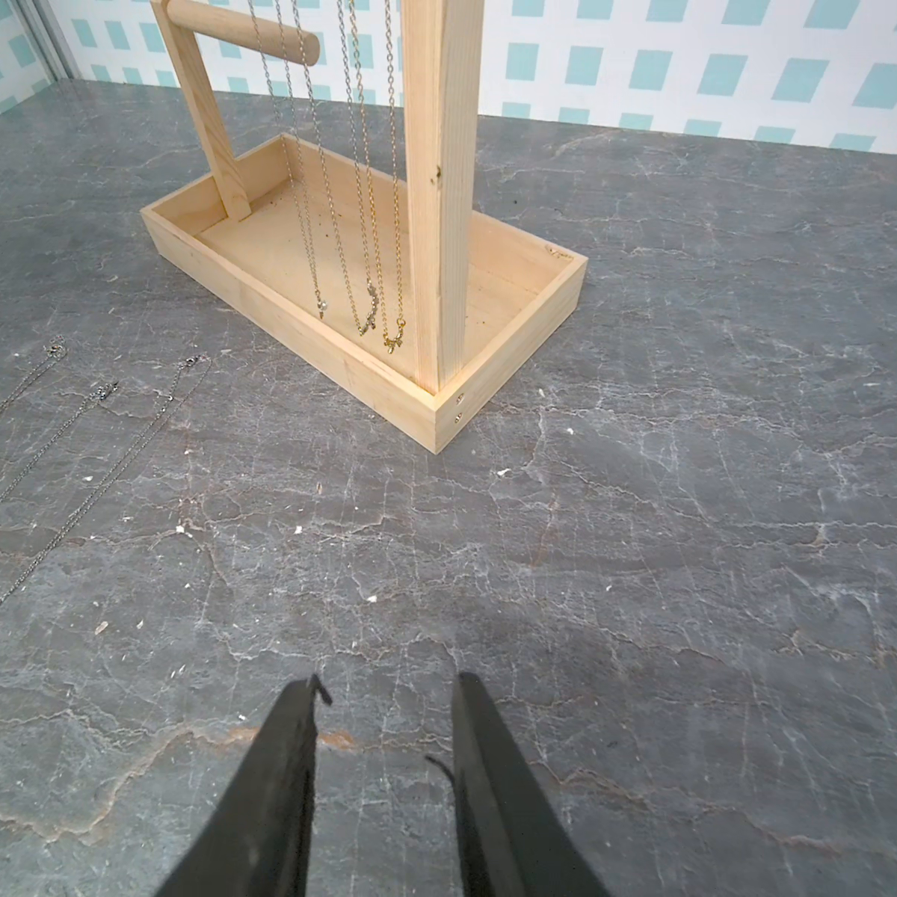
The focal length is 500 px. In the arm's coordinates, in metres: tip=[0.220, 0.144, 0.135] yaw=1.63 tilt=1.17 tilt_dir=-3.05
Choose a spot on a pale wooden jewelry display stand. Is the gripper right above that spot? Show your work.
Pale wooden jewelry display stand: at (495, 291)
Spot straight below the gripper: (412, 808)
Error right in the image ≈ 0.070 m
Error up in the image ≈ 0.286 m
Image right, in the arm's axes = (cos(yaw), sin(yaw)) = (cos(1.63), sin(1.63)) = (-0.059, 0.998)
Image up, in the arm's axes = (-sin(yaw), cos(yaw)) = (-0.998, -0.059)
Move = error right * image right + error up * image up = 0.070 * (-0.059, 0.998) + 0.286 * (-0.998, -0.059) = (-0.290, 0.053) m
Goal = tip + move = (0.220, 0.144) + (-0.290, 0.053) = (-0.070, 0.197) m
Length of the move = sqrt((-0.290)^2 + 0.053^2) = 0.295 m
Lined up (within 0.02 m)? 0.295 >= 0.02, so no
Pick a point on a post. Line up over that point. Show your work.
Post: at (440, 285)
Spot straight below the gripper: (412, 808)
Error right in the image ≈ 0.022 m
Error up in the image ≈ 0.171 m
Image right, in the arm's axes = (cos(yaw), sin(yaw)) = (cos(1.63), sin(1.63)) = (-0.059, 0.998)
Image up, in the arm's axes = (-sin(yaw), cos(yaw)) = (-0.998, -0.059)
Move = error right * image right + error up * image up = 0.022 * (-0.059, 0.998) + 0.171 * (-0.998, -0.059) = (-0.172, 0.012) m
Goal = tip + move = (0.220, 0.144) + (-0.172, 0.012) = (0.048, 0.156) m
Length of the move = sqrt((-0.172)^2 + 0.012^2) = 0.172 m
Lined up before moving (within 0.02 m)? 0.172 >= 0.02, so no
